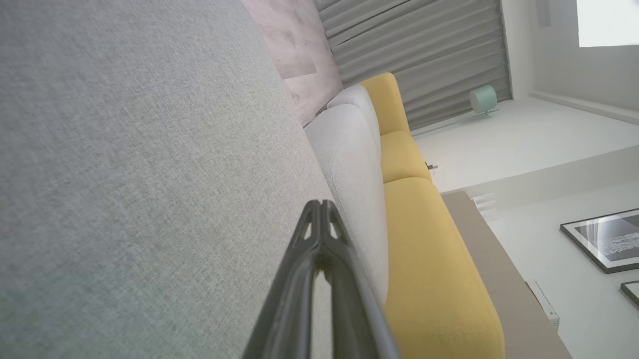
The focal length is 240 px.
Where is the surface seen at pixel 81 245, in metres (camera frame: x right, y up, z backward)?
(-0.100, -0.023, -0.099)

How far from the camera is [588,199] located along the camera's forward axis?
5.133ft

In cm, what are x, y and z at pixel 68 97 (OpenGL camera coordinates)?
(-11.5, 4.3, -10.7)

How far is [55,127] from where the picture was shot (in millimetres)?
100

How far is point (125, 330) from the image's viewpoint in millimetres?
105

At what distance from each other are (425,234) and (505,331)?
0.468 m

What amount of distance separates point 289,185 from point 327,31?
3.513 m

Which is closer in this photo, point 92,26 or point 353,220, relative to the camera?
point 92,26

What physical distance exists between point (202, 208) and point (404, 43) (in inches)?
142.17

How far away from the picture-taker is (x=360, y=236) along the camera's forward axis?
0.666 metres

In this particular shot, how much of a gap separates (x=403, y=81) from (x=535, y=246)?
255.2 cm

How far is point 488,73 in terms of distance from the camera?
3.006 meters

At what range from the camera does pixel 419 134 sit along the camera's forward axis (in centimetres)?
327.9

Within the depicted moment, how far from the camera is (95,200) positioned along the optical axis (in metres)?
0.107

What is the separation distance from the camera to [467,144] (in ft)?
7.982

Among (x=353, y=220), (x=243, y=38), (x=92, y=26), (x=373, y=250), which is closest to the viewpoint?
(x=92, y=26)

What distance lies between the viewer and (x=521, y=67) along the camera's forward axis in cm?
283.4

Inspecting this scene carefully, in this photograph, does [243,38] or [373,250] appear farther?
[373,250]

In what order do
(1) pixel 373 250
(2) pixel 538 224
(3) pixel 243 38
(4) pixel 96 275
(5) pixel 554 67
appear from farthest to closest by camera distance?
(5) pixel 554 67
(2) pixel 538 224
(1) pixel 373 250
(3) pixel 243 38
(4) pixel 96 275

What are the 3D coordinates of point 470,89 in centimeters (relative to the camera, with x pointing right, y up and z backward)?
(197.8, 131.9, -313.0)

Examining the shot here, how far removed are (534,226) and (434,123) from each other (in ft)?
7.212

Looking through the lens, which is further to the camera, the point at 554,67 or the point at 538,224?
the point at 554,67

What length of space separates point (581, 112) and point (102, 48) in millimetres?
3285
